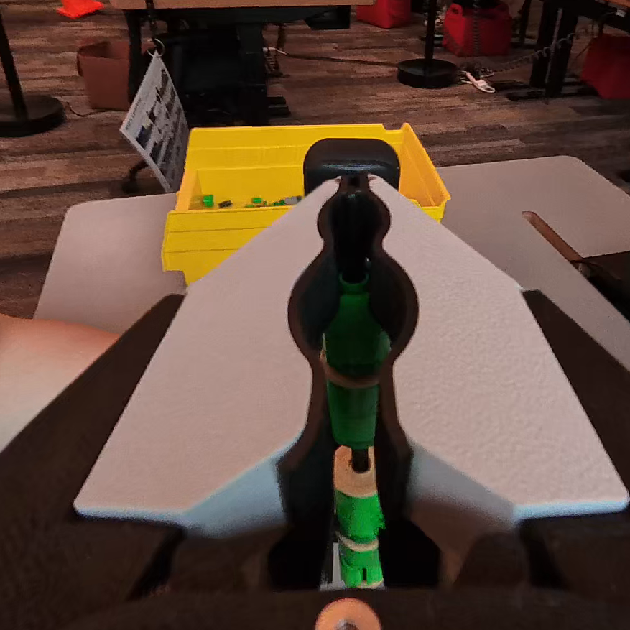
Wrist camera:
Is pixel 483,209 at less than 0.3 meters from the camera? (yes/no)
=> no
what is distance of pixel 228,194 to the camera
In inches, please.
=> Around 30.2 inches.
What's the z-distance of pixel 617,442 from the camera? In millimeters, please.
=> It's about 72 millimeters away.
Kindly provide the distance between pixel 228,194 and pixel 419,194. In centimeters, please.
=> The distance is about 25.9 centimeters.
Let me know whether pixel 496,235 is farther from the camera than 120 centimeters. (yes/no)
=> no
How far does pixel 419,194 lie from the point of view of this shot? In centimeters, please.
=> Roughly 67.3 centimeters from the viewpoint.
